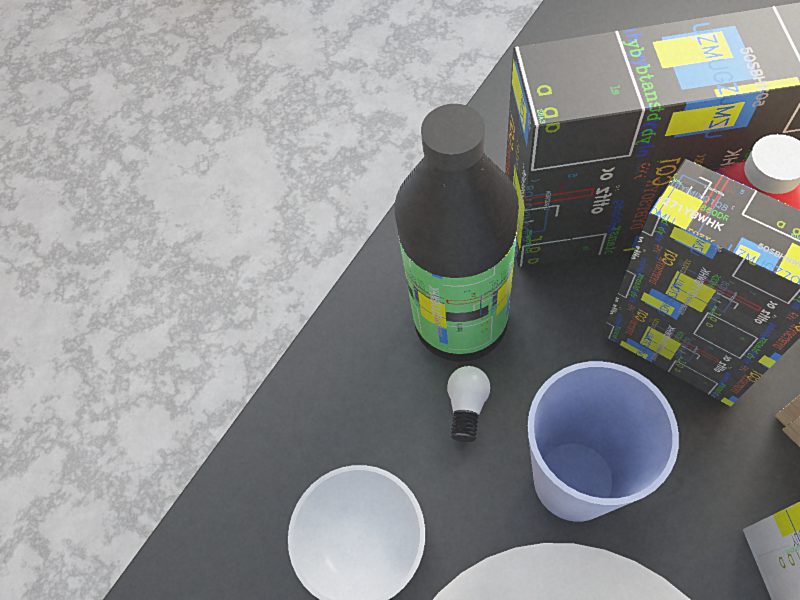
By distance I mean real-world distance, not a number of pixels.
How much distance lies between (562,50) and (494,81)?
0.207 m

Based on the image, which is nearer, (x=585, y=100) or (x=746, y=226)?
(x=746, y=226)

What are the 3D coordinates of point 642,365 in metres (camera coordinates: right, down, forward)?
(0.167, 0.045, 0.497)

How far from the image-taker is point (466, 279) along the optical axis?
0.400m

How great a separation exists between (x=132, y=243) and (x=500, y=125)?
121.5 centimetres

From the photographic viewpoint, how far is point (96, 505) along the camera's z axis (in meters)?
1.352

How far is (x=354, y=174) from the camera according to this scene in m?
1.635

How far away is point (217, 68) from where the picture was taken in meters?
1.821

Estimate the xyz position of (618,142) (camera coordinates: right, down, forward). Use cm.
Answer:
(12.7, -9.1, 41.9)

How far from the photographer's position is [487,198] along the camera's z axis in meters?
0.364

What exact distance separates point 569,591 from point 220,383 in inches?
43.67

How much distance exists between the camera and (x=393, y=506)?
461 millimetres

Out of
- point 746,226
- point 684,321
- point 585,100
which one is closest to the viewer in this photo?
point 746,226

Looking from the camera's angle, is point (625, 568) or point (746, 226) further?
point (625, 568)

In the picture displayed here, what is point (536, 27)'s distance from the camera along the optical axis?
0.645m

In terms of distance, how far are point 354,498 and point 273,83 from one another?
4.913 ft

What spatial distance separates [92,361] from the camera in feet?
4.877
